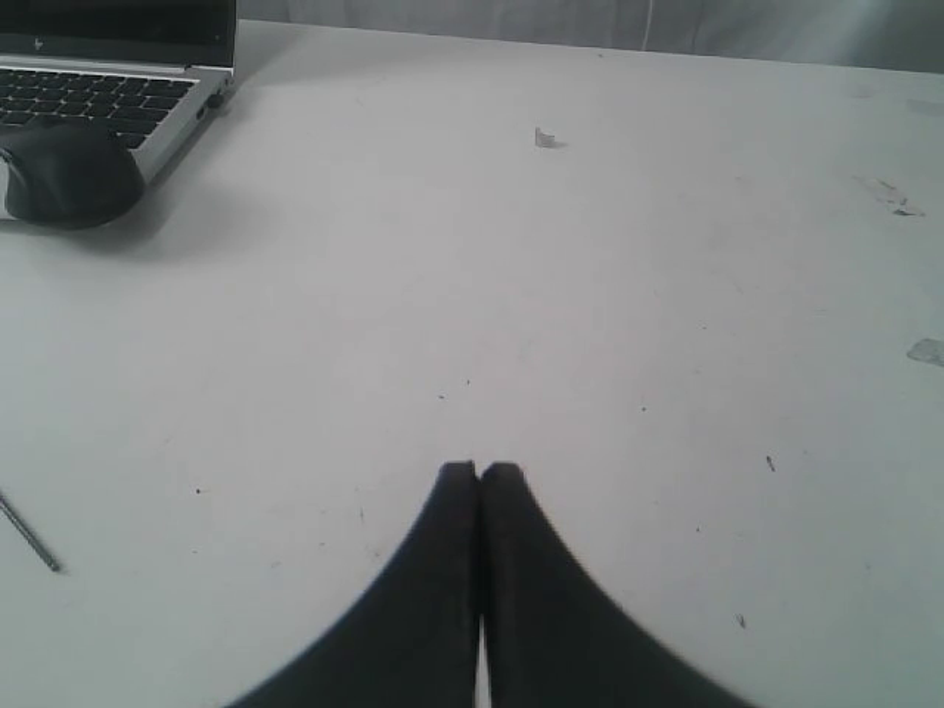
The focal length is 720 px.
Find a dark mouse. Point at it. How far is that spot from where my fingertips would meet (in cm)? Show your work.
Where the fingertips would meet: pixel (479, 514), depth ~ 12.0 cm
Dark mouse: pixel (67, 168), depth ~ 36.6 cm
Forward = object depth - fingertip depth = 36.6 - 12.0 = 24.6 cm
Right of the fingertips ~ -20.2 cm
Down from the fingertips ~ -10.8 cm
Straight-line distance = sqrt(forward**2 + right**2 + down**2) = sqrt(24.6**2 + (-20.2)**2 + (-10.8)**2) = 33.6 cm
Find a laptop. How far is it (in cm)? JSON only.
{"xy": [103, 89], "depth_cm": 49.3}
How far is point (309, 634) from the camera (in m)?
0.231
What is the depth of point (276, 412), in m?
0.304
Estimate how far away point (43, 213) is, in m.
0.370
